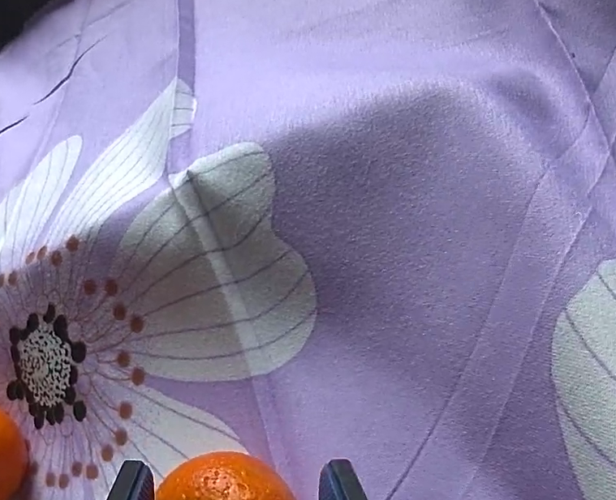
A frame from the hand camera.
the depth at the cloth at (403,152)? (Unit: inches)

5.6

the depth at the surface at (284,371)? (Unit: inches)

5.8

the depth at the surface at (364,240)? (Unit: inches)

5.7

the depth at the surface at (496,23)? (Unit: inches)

7.0

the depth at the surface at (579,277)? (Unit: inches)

4.0

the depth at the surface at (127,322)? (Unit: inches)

6.7

